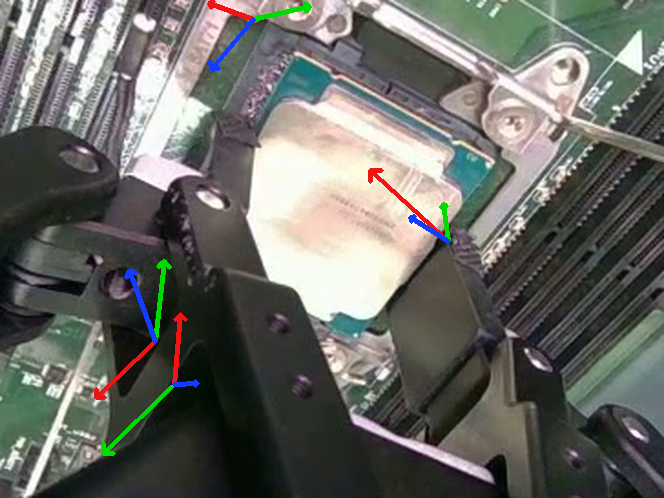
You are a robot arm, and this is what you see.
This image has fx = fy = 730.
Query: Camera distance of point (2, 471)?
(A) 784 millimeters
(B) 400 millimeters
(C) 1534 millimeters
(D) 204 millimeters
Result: (D) 204 millimeters
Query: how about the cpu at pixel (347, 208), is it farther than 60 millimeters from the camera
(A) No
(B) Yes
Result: (B) Yes
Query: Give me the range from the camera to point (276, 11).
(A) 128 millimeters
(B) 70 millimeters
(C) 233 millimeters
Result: (A) 128 millimeters
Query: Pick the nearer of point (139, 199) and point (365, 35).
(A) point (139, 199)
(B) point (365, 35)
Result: (A) point (139, 199)
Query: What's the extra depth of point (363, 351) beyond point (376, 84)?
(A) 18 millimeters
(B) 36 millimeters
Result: (B) 36 millimeters
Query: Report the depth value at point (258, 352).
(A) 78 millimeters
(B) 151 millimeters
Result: (A) 78 millimeters
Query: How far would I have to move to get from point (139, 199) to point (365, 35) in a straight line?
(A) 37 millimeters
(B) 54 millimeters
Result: (B) 54 millimeters
